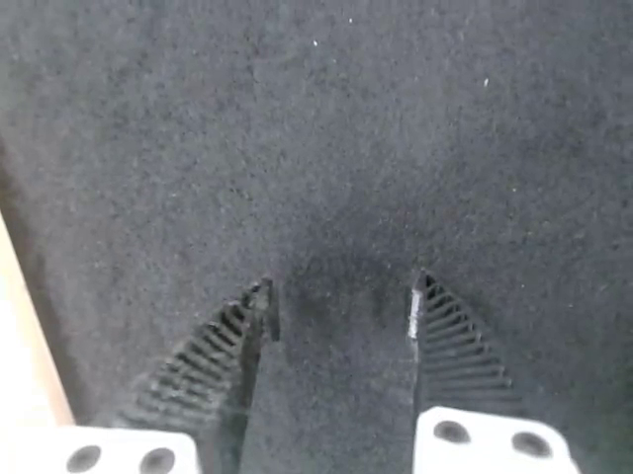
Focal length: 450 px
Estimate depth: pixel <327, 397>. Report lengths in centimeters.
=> The camera is 13.6 cm from pixel <327, 397>.
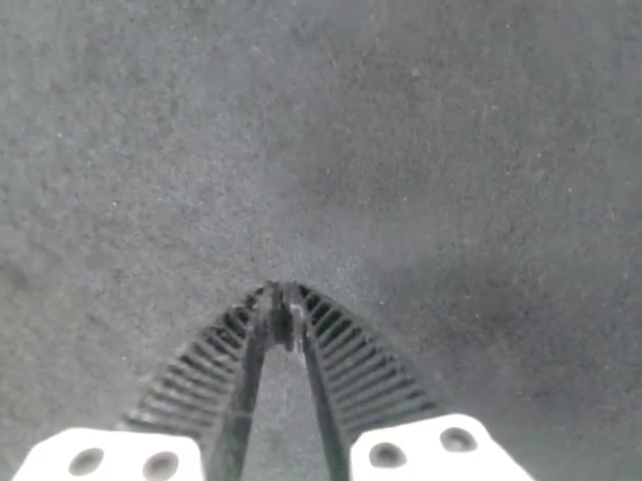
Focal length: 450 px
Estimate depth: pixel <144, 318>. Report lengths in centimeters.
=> The camera is 16.0 cm from pixel <144, 318>.
